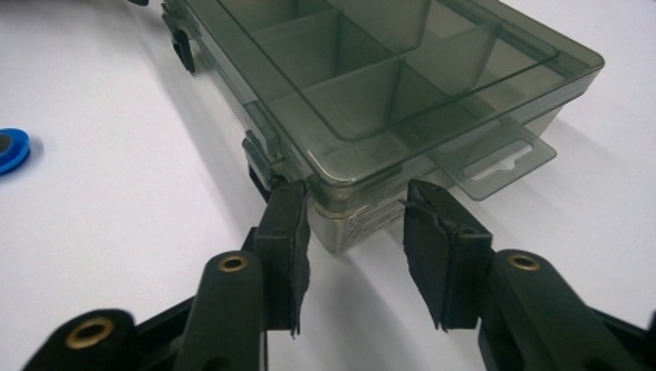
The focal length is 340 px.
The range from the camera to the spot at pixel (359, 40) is 16.1 centimetres.
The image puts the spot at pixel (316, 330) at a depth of 11.6 centimetres.
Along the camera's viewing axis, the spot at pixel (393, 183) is 10.4 centimetres out.
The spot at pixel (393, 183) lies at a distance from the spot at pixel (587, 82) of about 10.2 centimetres.
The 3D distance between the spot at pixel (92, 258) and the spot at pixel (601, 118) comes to 25.8 centimetres.
